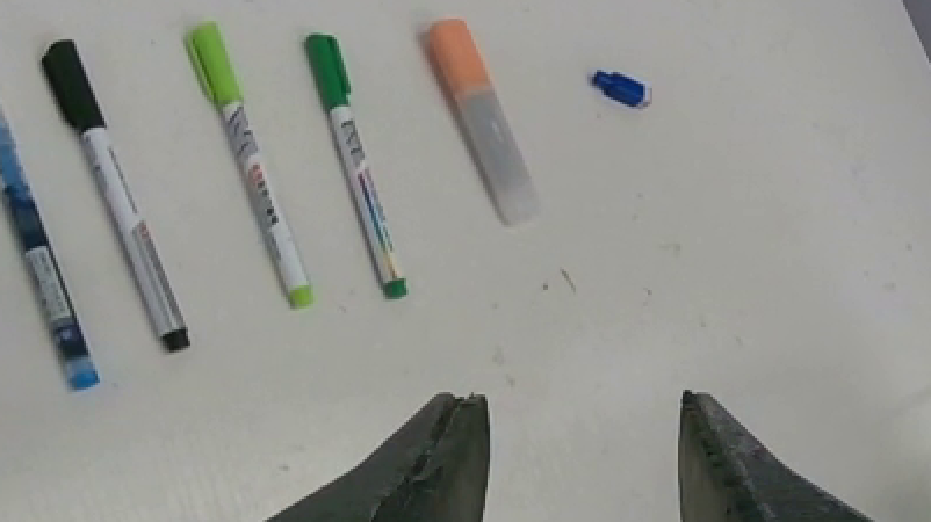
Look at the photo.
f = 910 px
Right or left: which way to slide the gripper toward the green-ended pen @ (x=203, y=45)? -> left
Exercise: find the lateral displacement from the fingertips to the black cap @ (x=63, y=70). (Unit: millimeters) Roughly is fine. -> left 219 millimeters
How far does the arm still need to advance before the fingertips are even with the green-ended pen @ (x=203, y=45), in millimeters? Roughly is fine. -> around 274 millimeters
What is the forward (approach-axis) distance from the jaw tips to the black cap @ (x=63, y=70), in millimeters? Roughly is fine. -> around 231 millimeters
